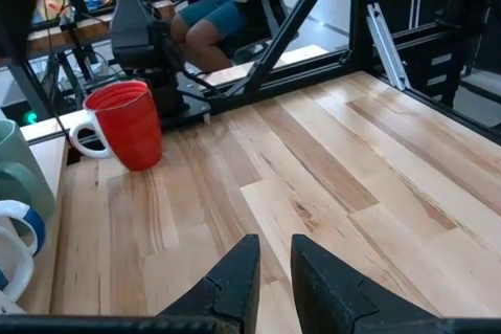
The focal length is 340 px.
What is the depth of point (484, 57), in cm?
221.1
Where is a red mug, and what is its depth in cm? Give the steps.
Position in the image: (118, 106)
Endpoints: (116, 83), (116, 157)
Apparent size = 157 - 83 = 74 px
True size ≈ 10.2 cm
Distance = focal length × true size / apparent size = 340 × 10.2 / 74 = 46.9 cm
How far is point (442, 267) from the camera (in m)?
0.302
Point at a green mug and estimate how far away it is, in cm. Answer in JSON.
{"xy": [21, 186], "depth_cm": 30.5}
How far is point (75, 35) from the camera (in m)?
1.312
